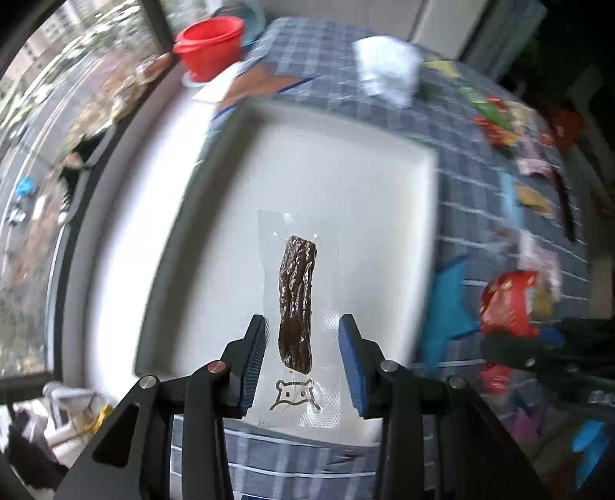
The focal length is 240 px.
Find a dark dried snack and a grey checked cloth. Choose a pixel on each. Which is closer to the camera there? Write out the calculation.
Dark dried snack: pixel (300, 254), depth ≈ 12.9 cm
Grey checked cloth: pixel (304, 58), depth ≈ 26.6 cm
Depths: 12.9 < 26.6
Closer: dark dried snack
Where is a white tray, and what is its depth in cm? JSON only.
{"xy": [364, 177], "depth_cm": 22.4}
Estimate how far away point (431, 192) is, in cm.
19.2
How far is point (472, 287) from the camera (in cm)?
21.0
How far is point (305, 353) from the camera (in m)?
0.126
